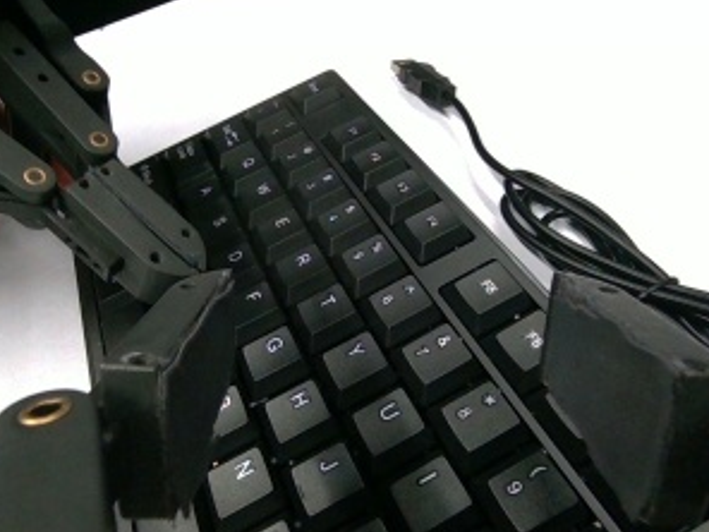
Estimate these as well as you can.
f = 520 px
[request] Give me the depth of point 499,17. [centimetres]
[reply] 26.6
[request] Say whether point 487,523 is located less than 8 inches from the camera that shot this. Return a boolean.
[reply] True
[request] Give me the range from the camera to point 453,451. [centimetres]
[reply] 12.2
